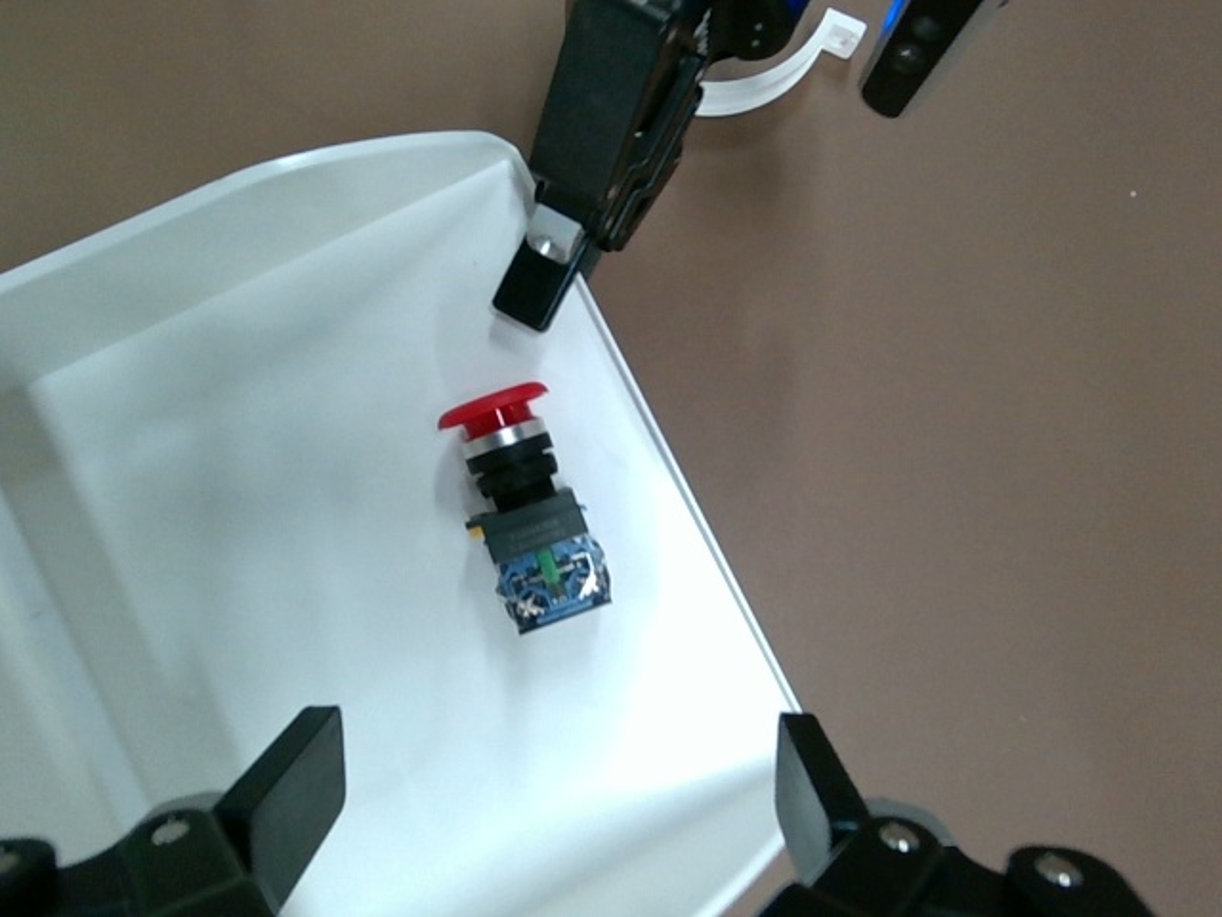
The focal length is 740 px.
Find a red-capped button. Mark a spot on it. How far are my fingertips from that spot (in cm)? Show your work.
Where the fingertips would meet: at (567, 730), depth ≈ 16.4 cm
Red-capped button: at (503, 409), depth ≈ 24.5 cm
Ahead = object depth − fingertip depth = 24.5 − 16.4 = 8.1 cm
Right of the fingertips ≈ -2.6 cm
Down from the fingertips ≈ -7.7 cm
Straight-line distance = √(ahead² + right² + down²) = √(8.1² + (-2.6)² + (-7.7)²) = 11.5 cm
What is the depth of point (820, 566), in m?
0.418
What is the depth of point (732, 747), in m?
0.270
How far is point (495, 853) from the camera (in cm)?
26.0
